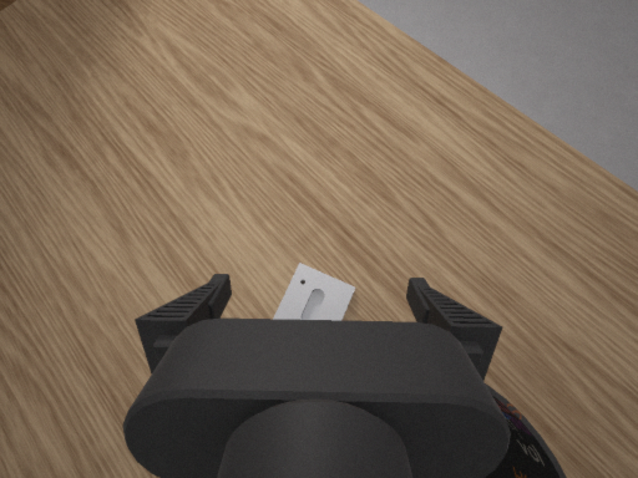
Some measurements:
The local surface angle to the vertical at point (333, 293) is 90°.
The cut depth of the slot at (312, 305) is 0.4 inches.
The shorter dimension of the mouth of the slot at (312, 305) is 0.8 inches.
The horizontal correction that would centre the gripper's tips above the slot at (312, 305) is 1.0 inches.
